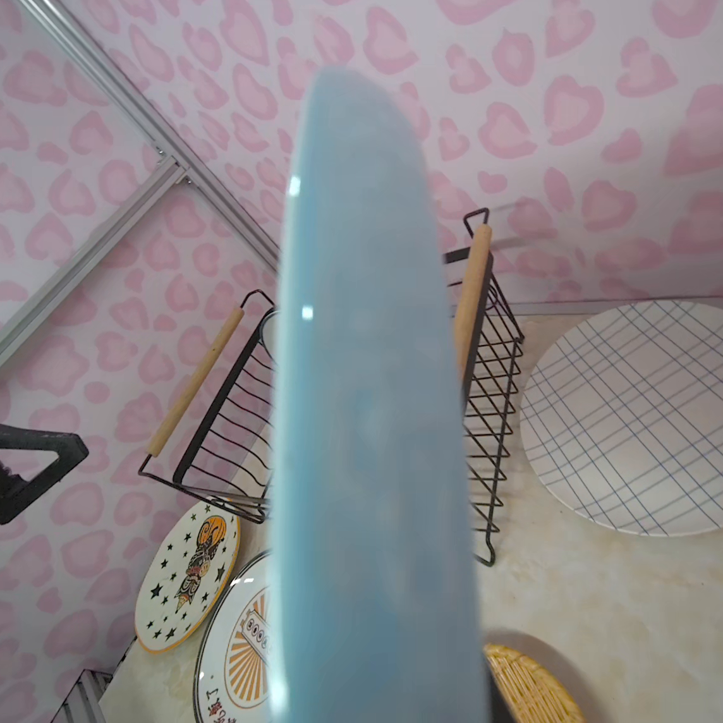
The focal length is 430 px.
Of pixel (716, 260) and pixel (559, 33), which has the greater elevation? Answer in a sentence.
It's pixel (559, 33).
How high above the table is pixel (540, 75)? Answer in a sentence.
Its height is 270 millimeters.
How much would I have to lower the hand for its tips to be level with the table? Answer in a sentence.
The tips are 352 millimeters up.
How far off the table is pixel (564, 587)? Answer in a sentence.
It's 0 millimeters up.
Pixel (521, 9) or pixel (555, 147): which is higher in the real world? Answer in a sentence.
Pixel (521, 9) is higher.
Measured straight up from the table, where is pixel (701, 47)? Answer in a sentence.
Its height is 244 millimeters.
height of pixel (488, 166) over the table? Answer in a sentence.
Its height is 201 millimeters.
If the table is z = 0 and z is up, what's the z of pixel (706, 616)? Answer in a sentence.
It's 0 millimeters up.
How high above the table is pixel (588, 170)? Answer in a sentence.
Its height is 167 millimeters.
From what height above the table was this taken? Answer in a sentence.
It's 437 millimeters up.
